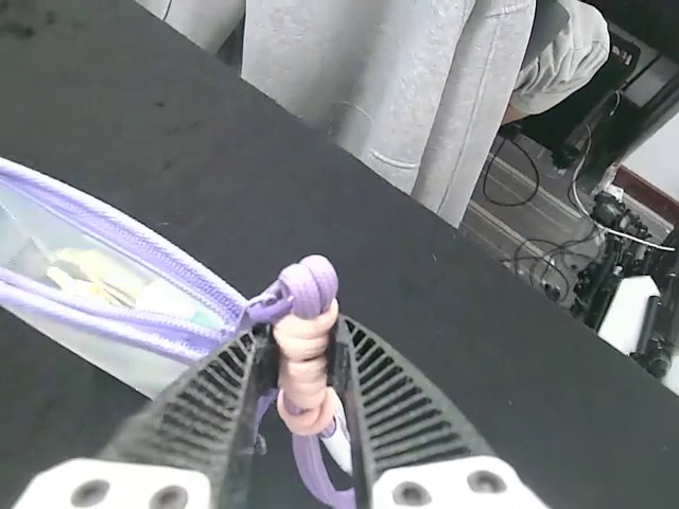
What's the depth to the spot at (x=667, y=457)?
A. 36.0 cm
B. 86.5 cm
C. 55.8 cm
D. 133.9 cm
A

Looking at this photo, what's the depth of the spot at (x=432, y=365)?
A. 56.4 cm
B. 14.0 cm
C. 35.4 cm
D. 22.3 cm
C

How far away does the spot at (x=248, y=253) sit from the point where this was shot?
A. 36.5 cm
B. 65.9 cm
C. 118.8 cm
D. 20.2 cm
A

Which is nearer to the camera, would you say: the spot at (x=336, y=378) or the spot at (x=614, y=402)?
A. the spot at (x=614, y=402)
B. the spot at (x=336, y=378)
B

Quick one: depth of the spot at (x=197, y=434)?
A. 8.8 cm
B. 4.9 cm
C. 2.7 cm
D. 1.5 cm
A

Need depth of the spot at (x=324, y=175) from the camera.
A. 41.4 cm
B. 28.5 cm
A

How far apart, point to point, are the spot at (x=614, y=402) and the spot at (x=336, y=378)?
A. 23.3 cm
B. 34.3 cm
B

